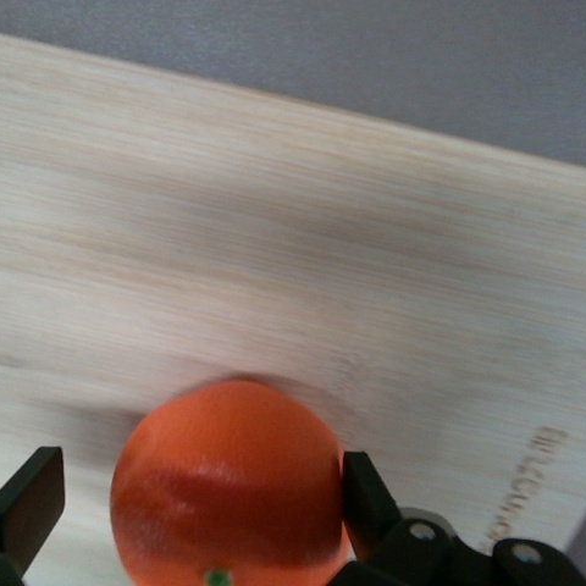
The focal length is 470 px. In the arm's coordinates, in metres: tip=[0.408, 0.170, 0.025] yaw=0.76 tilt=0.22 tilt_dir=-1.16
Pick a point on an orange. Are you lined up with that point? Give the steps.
Orange: pixel (225, 491)
Going straight down, the gripper lands at: (203, 477)
Gap right in the image ≈ 0.011 m
Gap up in the image ≈ 0.020 m, after correcting for the viewing angle (in raw pixels, the point is below the landing spot)
Image right, in the arm's axes = (cos(yaw), sin(yaw)) = (cos(0.76), sin(0.76)) = (0.725, 0.689)
Image up, in the arm's axes = (-sin(yaw), cos(yaw)) = (-0.689, 0.725)
Move = gap right · image right + gap up · image up = 0.011 · (0.725, 0.689) + 0.020 · (-0.689, 0.725) = (-0.006, 0.022) m
Target = tip + move = (0.408, 0.170) + (-0.006, 0.022) = (0.402, 0.192) m
Distance to move = √((-0.006)² + 0.022²) = 0.023 m
Lined up (within 0.02 m)? 0.023 ≥ 0.02, so no
